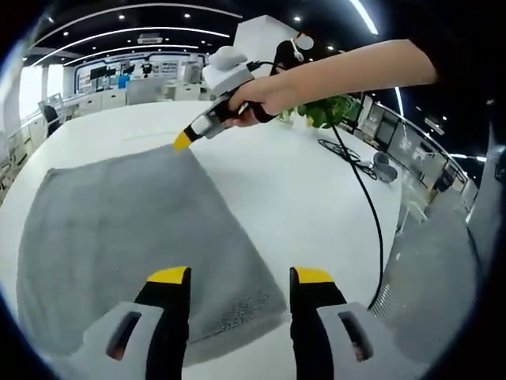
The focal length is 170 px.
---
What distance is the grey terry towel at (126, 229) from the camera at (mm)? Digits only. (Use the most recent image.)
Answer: 166
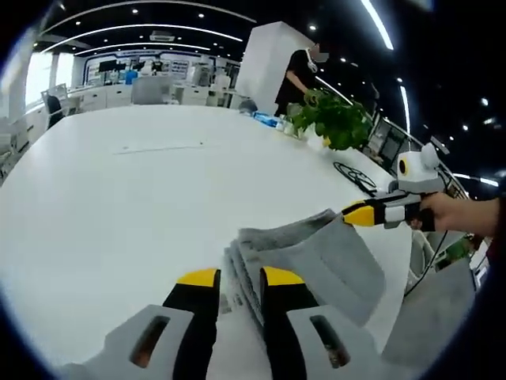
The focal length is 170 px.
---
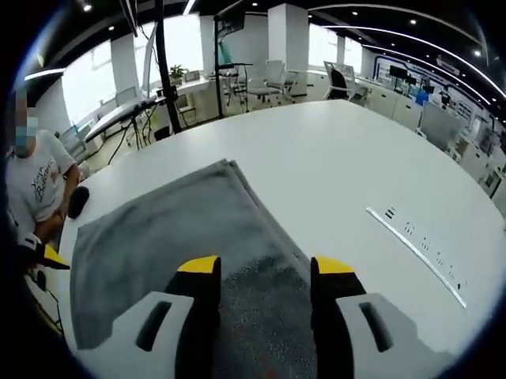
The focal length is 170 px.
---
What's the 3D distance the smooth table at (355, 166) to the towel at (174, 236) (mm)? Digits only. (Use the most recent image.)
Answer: 325
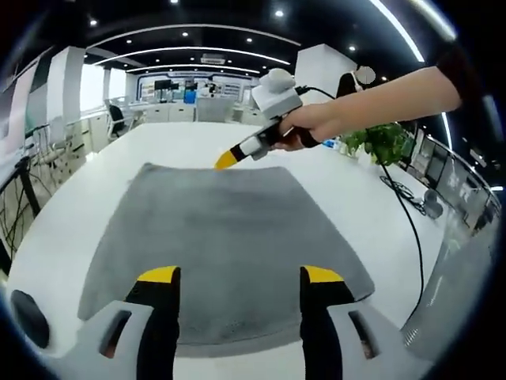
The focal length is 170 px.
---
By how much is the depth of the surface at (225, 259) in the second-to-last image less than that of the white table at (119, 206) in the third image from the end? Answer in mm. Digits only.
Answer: 30
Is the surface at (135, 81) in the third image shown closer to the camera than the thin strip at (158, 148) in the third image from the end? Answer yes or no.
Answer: No
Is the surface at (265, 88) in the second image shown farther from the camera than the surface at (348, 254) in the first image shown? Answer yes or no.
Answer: Yes
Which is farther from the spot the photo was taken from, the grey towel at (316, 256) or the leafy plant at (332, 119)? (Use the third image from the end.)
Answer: leafy plant
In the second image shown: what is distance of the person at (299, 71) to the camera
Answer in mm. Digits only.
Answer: 1259
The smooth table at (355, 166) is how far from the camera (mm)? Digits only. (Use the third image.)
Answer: 283
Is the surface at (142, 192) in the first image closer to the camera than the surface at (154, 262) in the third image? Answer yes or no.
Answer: No
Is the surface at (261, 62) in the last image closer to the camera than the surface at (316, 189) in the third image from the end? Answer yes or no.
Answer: No
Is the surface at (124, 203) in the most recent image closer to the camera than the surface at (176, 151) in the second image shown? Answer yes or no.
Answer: Yes
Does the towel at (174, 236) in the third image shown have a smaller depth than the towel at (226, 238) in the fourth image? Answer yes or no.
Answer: Yes
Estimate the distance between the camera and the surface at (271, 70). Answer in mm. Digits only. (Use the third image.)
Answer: 2581
